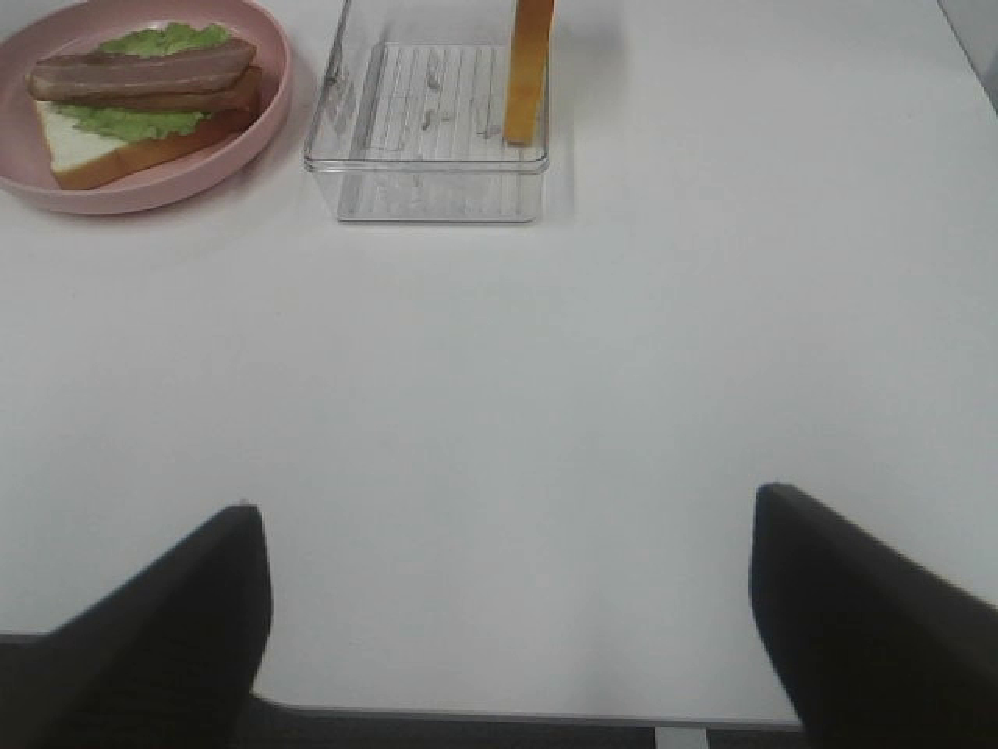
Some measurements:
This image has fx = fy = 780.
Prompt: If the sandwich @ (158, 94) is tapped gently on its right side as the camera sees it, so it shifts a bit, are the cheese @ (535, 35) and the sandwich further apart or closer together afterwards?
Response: further apart

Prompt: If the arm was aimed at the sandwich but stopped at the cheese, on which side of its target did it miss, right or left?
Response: right

